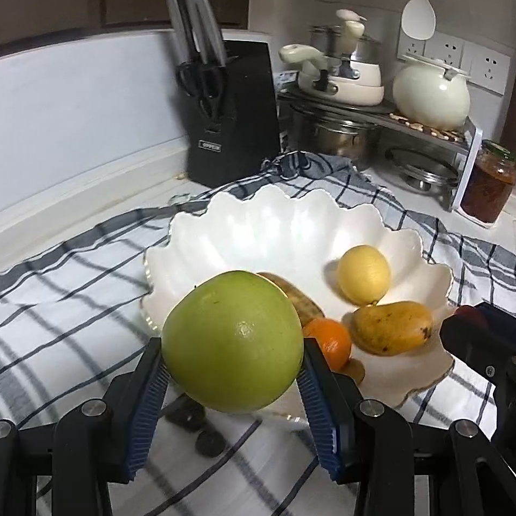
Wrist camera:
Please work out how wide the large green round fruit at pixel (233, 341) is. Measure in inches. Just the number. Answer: 1.8
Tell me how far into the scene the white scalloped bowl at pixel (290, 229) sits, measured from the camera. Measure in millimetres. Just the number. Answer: 383
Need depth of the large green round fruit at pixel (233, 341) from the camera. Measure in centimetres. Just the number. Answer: 9.1
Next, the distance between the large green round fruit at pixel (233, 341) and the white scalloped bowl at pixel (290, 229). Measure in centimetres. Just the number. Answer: 30.5
